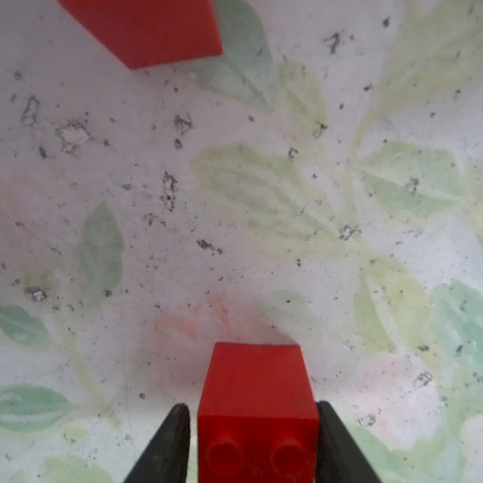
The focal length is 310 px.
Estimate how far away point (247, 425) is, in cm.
7.8
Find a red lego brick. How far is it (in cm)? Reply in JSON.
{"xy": [259, 416], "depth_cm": 7.9}
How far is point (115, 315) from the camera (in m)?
0.117
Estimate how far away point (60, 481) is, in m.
0.128
